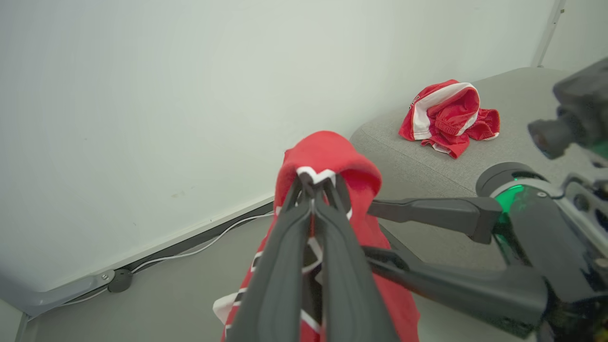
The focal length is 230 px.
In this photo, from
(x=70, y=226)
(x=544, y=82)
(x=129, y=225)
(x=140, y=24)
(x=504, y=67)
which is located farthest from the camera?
(x=504, y=67)

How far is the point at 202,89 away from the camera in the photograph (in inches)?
19.58

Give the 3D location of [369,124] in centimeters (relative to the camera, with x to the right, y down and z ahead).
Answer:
(17.2, -10.7, 61.5)

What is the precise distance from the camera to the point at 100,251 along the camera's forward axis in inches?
21.29

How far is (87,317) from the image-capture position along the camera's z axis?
20.25 inches

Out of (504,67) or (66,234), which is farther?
(504,67)

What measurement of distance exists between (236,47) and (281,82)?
0.138 m

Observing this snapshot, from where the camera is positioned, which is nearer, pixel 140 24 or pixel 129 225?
pixel 140 24

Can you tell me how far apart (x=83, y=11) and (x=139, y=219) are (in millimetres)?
439

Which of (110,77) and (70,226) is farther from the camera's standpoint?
(70,226)

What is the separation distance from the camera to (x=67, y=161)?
422 mm

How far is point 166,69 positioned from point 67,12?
16.0 centimetres

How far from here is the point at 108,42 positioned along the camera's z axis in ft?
1.235

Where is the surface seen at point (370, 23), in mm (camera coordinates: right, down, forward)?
(184, -396, 642)

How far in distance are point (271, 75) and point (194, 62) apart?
0.176 metres

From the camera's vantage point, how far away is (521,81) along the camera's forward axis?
685 millimetres

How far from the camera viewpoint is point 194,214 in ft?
2.099

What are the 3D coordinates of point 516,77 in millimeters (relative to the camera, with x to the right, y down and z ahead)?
(682, -283, 719)

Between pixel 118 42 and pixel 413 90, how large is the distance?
0.896 metres

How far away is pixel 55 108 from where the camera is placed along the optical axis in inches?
14.87

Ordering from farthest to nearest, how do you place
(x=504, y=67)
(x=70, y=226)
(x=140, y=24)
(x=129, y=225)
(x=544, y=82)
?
(x=504, y=67), (x=544, y=82), (x=129, y=225), (x=70, y=226), (x=140, y=24)

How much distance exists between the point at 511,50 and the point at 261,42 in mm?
1334

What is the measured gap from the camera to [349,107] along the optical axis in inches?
29.96
